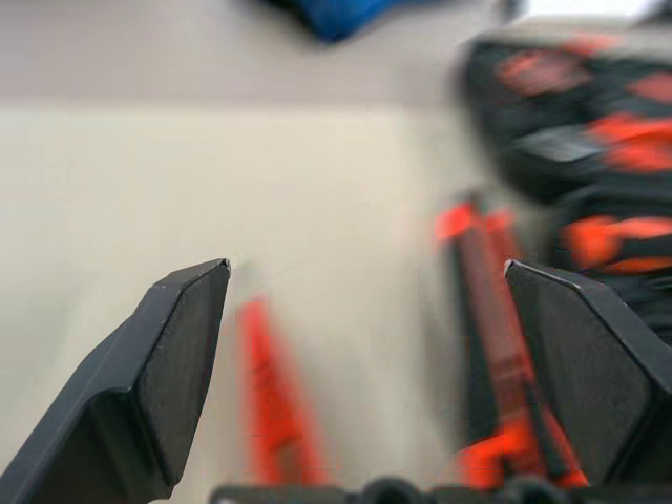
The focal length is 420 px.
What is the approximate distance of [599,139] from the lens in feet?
0.662

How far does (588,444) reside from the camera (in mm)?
72

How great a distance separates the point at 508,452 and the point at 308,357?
5.9cm

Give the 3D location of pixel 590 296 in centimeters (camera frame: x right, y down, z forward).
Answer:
(4.6, 0.8, 7.5)

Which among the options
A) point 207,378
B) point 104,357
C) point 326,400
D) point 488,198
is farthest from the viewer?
point 488,198

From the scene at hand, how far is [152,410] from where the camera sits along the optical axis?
0.062 m

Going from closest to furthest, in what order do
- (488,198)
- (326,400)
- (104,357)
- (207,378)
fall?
(104,357) → (207,378) → (326,400) → (488,198)

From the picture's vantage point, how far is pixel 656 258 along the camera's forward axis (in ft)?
0.499

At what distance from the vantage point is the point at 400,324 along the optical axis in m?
0.132

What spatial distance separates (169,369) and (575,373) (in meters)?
0.071

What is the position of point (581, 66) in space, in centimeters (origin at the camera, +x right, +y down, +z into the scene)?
(14.8, -11.3, 24.7)

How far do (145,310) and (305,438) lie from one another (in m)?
0.057

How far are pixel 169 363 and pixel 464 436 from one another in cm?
8.5

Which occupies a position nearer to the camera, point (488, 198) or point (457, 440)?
point (457, 440)

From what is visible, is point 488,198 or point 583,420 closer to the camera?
point 583,420

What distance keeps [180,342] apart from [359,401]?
60 mm

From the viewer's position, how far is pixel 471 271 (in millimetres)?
144

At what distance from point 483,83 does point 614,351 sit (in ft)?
0.640

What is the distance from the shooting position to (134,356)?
0.062 meters

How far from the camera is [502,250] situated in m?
0.152

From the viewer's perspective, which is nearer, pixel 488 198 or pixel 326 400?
pixel 326 400

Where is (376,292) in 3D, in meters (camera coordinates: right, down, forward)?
(0.013, 0.013, 0.138)

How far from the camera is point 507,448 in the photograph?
0.361 ft
